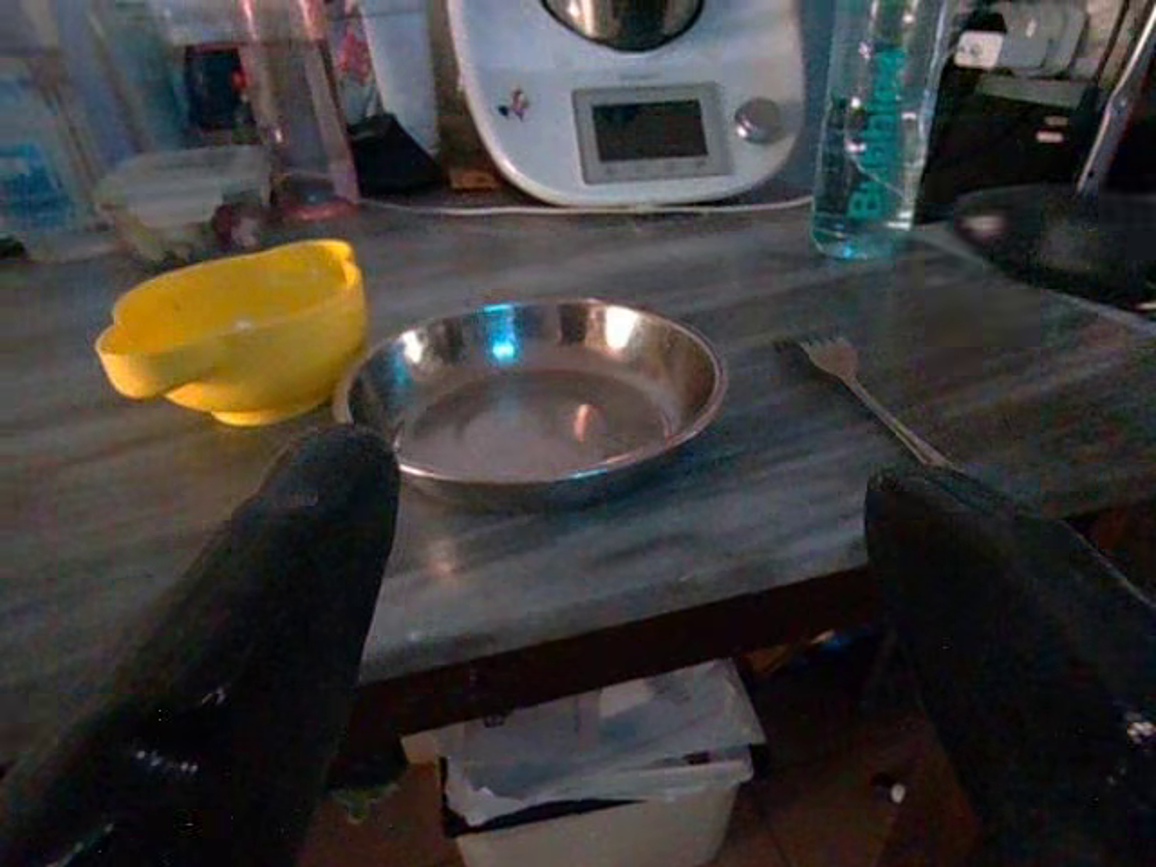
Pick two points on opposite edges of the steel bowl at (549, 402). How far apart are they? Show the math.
True size ≈ 15.0 cm
Edge pixels: (334, 411), (723, 396)
Size in the image = sqrt((723 - 334)^2 + (411 - 396)^2) = 389 px
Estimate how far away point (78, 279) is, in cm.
52.3
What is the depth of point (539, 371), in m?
0.354
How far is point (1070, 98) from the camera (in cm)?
62.2
